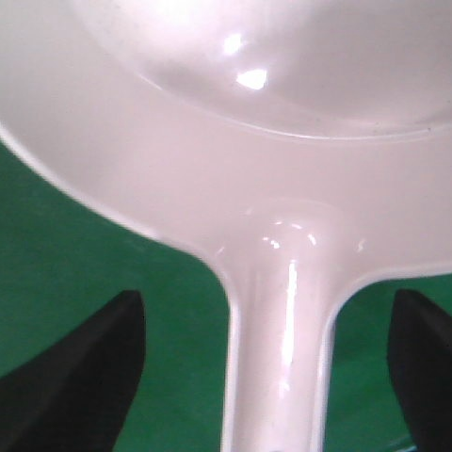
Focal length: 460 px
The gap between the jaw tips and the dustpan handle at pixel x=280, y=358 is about 1.5 cm.
